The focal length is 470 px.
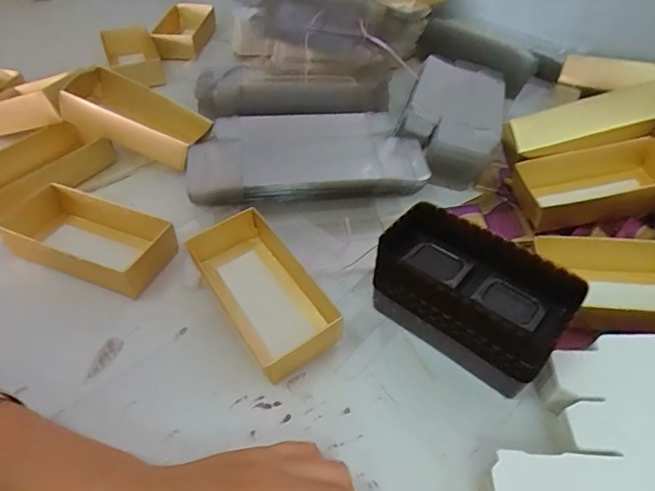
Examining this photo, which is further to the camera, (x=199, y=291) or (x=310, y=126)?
(x=310, y=126)

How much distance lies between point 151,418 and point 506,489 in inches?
7.85

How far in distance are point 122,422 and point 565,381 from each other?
0.26 metres

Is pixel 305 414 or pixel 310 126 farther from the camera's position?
pixel 310 126

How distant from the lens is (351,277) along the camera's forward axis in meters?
0.35

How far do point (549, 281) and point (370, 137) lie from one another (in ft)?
0.70

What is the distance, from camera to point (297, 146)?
0.41m

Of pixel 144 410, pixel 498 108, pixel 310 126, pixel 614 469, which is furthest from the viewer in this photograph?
pixel 498 108

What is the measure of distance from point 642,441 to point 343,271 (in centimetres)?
20.6

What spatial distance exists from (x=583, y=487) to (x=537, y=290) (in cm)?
10.5

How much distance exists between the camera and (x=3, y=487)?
0.675 ft

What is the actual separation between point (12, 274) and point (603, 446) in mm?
400

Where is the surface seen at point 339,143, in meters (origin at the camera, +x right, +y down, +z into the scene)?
(0.011, -0.092, 0.419)

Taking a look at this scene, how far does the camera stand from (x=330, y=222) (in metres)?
0.40

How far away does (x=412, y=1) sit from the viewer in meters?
0.55

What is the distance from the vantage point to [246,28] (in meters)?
0.58

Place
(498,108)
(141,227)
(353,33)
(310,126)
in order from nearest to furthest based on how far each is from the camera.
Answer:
(141,227)
(310,126)
(498,108)
(353,33)

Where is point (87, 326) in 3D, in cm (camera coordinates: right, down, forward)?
(-16.4, 5.5, 31.8)

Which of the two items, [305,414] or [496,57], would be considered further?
[496,57]

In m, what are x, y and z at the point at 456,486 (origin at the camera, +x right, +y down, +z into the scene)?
(0.071, 0.132, 0.254)

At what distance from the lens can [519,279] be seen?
0.935 ft

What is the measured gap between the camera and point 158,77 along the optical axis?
572 millimetres

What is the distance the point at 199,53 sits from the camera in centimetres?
58.7
